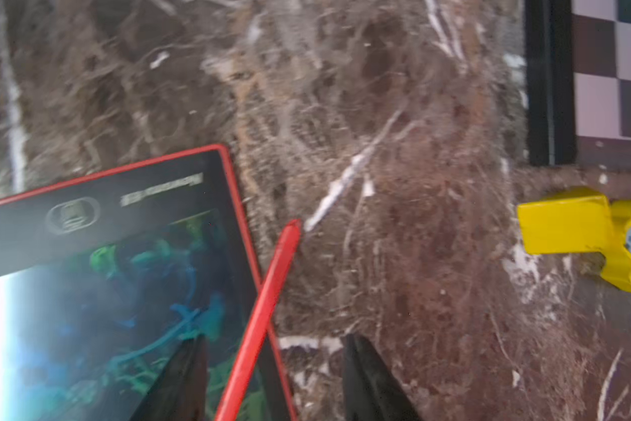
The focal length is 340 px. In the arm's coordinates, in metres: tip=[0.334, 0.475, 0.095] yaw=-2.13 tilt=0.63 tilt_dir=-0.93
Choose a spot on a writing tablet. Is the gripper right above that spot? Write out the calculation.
Writing tablet: at (48, 292)
Going straight down, the gripper lands at: (233, 292)
Offset right in the image ≈ -0.080 m
Offset up in the image ≈ 0.004 m
Image right, in the arm's axes = (cos(yaw), sin(yaw)) = (cos(-2.13), sin(-2.13)) = (-0.531, -0.848)
Image up, in the arm's axes = (-sin(yaw), cos(yaw)) = (0.848, -0.531)
Move = offset right × image right + offset up × image up = -0.080 × (-0.531, -0.848) + 0.004 × (0.848, -0.531) = (0.046, 0.066) m
New position = tip + move = (0.334, 0.475) + (0.046, 0.066) = (0.380, 0.541) m
Distance to move = √(0.046² + 0.066²) = 0.080 m
Lined up (within 0.02 m)? 0.080 ≥ 0.02, so no
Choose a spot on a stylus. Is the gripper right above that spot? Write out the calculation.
Stylus: at (255, 332)
Going straight down, the gripper lands at: (233, 292)
Offset right in the image ≈ 0.011 m
Offset up in the image ≈ -0.018 m
Image right, in the arm's axes = (cos(yaw), sin(yaw)) = (cos(-2.13), sin(-2.13)) = (-0.531, -0.848)
Image up, in the arm's axes = (-sin(yaw), cos(yaw)) = (0.848, -0.531)
Move = offset right × image right + offset up × image up = 0.011 × (-0.531, -0.848) + (-0.018) × (0.848, -0.531) = (-0.021, 0.000) m
New position = tip + move = (0.334, 0.475) + (-0.021, 0.000) = (0.313, 0.475) m
Distance to move = √((-0.021)² + 0.000²) = 0.021 m
Lined up (within 0.02 m)? 0.021 ≥ 0.02, so no
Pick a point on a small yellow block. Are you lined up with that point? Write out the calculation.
Small yellow block: at (573, 221)
Going straight down, the gripper lands at: (233, 292)
Offset right in the image ≈ 0.195 m
Offset up in the image ≈ 0.031 m
Image right, in the arm's axes = (cos(yaw), sin(yaw)) = (cos(-2.13), sin(-2.13)) = (-0.531, -0.848)
Image up, in the arm's axes = (-sin(yaw), cos(yaw)) = (0.848, -0.531)
Move = offset right × image right + offset up × image up = 0.195 × (-0.531, -0.848) + 0.031 × (0.848, -0.531) = (-0.077, -0.182) m
New position = tip + move = (0.334, 0.475) + (-0.077, -0.182) = (0.257, 0.293) m
Distance to move = √((-0.077)² + (-0.182)²) = 0.198 m
Lined up (within 0.02 m)? 0.198 ≥ 0.02, so no
